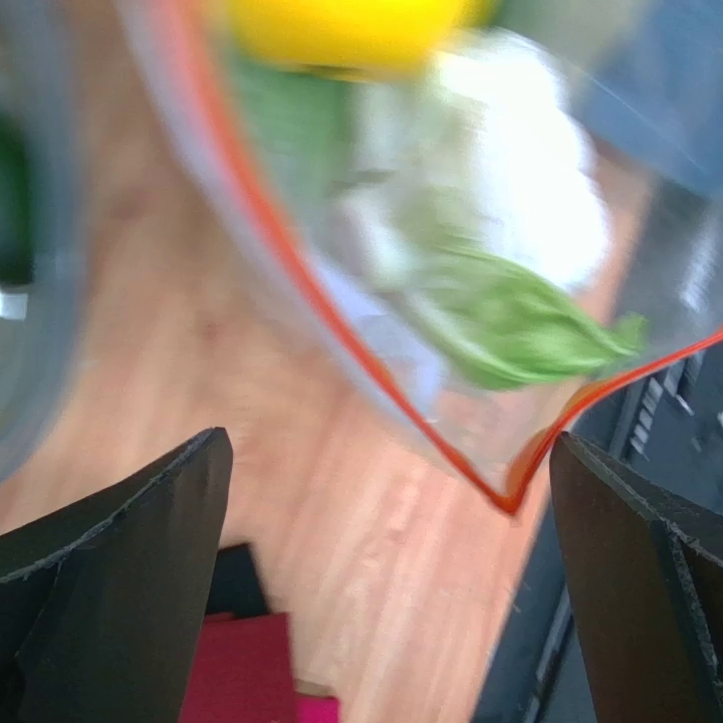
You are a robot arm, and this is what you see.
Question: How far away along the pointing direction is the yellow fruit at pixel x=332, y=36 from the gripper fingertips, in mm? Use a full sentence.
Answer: The forward offset of the yellow fruit at pixel x=332, y=36 from the gripper's fingertips along the approach axis is 78 millimeters.

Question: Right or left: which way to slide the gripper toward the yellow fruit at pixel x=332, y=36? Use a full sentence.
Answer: To grasp the yellow fruit at pixel x=332, y=36, the jaws have to slide left.

